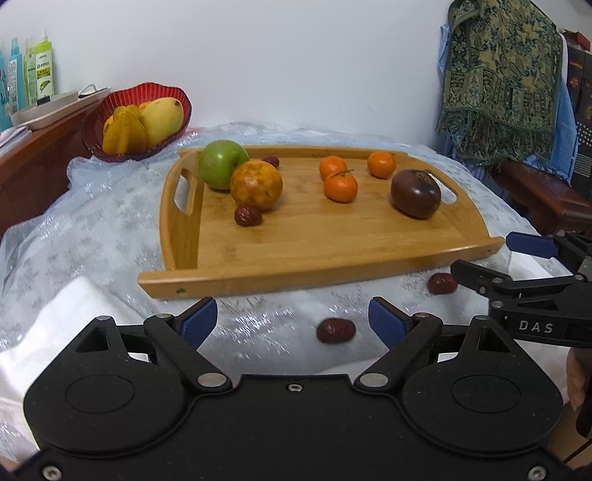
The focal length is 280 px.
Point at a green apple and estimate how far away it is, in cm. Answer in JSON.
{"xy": [221, 157], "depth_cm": 28.2}
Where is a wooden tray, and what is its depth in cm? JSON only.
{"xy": [313, 241], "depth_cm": 25.9}
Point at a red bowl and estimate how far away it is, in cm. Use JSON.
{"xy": [144, 92], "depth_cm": 46.1}
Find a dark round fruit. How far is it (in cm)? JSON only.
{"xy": [416, 194], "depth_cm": 29.0}
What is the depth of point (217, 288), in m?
0.195
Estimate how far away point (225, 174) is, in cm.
28.7
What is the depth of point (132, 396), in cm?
4.7
